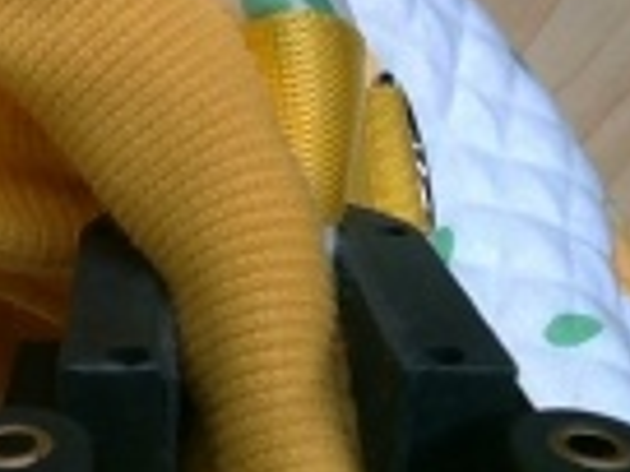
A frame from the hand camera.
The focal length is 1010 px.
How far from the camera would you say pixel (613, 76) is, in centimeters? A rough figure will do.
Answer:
24
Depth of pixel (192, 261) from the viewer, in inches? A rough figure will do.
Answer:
3
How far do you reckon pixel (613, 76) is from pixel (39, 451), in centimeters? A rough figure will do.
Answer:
20
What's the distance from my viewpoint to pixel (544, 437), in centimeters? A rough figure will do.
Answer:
8
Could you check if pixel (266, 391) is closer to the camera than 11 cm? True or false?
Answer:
true
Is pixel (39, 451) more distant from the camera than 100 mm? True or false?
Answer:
false
